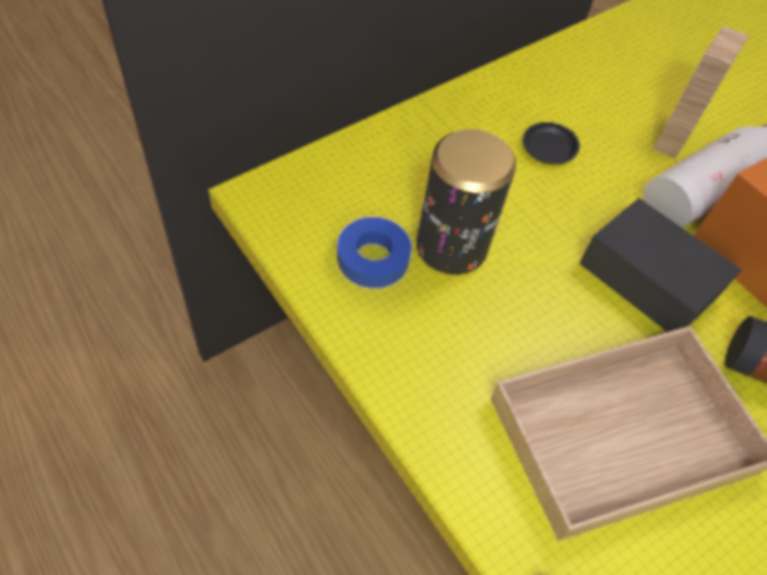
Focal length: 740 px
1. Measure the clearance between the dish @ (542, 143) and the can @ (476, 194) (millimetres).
~106 mm
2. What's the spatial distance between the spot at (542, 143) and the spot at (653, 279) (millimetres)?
~203 mm
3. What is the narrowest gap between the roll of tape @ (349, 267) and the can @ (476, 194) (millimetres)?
~7 mm
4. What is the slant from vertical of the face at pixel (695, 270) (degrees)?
~90°
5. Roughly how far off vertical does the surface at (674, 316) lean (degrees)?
~0°
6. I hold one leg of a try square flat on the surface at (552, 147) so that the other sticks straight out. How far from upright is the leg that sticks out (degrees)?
~1°
